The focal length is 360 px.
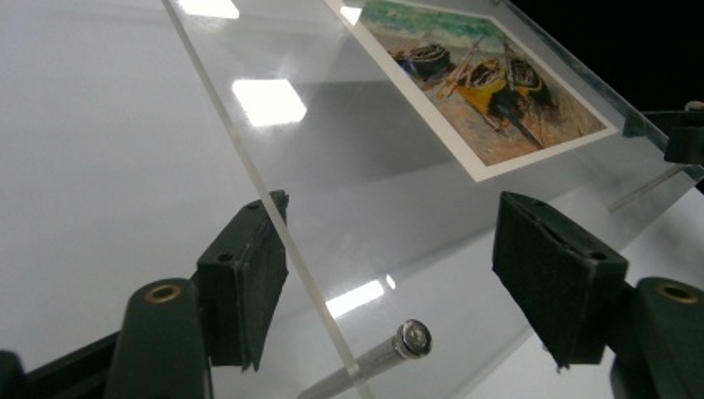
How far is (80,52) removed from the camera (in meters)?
0.176

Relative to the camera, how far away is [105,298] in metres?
0.119

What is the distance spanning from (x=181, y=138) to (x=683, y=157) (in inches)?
12.28

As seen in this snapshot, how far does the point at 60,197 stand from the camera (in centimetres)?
13.2

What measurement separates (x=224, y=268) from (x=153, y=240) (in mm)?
86

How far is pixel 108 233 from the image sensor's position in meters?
0.131

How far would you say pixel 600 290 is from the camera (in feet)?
0.226

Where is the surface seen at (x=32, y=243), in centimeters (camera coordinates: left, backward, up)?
(10.7, -12.0, -1.5)

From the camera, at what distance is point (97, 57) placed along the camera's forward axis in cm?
17.9

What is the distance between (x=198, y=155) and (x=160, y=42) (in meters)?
0.087

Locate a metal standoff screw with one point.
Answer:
(414, 338)

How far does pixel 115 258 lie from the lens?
0.419 ft

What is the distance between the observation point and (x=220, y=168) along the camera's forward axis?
0.552 feet

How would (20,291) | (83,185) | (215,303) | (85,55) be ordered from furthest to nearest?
(85,55)
(83,185)
(20,291)
(215,303)

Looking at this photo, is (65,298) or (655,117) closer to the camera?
(65,298)

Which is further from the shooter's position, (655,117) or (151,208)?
(655,117)

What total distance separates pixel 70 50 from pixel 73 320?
0.449 ft

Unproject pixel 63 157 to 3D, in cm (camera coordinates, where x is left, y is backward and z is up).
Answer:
(11.4, -14.2, 1.7)
